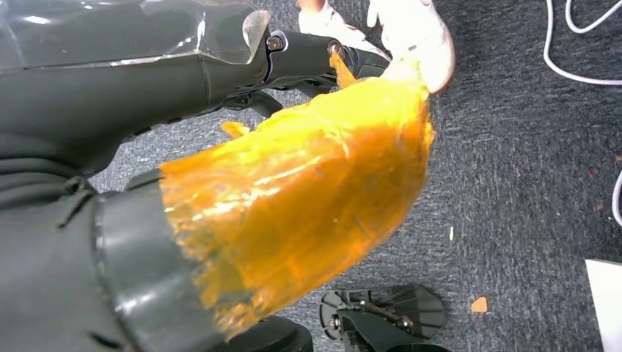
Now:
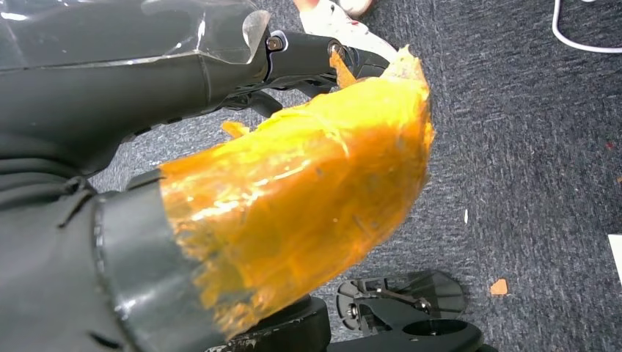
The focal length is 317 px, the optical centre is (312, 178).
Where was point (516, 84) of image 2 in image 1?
[506, 107]
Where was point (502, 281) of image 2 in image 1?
[483, 299]
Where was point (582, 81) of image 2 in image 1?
[569, 108]
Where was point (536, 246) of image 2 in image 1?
[517, 266]
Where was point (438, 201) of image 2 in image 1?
[425, 216]
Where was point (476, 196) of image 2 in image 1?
[462, 214]
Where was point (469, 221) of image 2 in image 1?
[454, 238]
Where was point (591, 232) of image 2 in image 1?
[570, 256]
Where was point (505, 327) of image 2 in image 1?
[483, 344]
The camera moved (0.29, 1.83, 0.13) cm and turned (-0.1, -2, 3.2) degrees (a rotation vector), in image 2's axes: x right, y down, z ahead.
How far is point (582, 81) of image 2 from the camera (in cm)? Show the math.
Same point in image 1: (569, 108)
Lens distortion: small
With the camera's turn undone = (569, 108) rotated by (0.1, 2, -3.2) degrees = (583, 90)
Disparity in y = 90 - 81 = 9 px, too small to triangulate
Depth by eye ≈ 56.9 cm
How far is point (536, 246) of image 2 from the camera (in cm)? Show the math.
Same point in image 1: (517, 266)
Lens distortion: small
With the camera's turn undone = (517, 266) rotated by (0.1, 2, -3.2) degrees = (538, 255)
Disparity in y = 255 - 246 = 9 px, too small to triangulate
Depth by eye ≈ 56.7 cm
